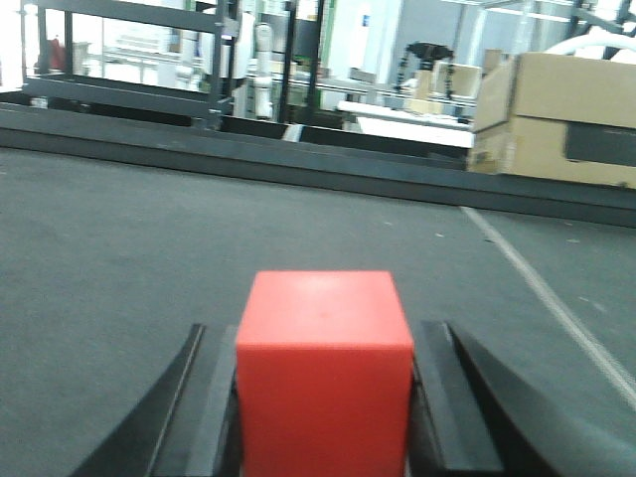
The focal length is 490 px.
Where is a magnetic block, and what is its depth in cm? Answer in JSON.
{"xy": [325, 369], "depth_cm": 9.3}
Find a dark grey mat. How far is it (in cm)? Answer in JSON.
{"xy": [150, 239], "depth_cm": 71.4}
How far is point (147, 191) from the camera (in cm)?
90.9
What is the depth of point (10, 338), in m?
0.47
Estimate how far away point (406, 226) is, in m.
0.92
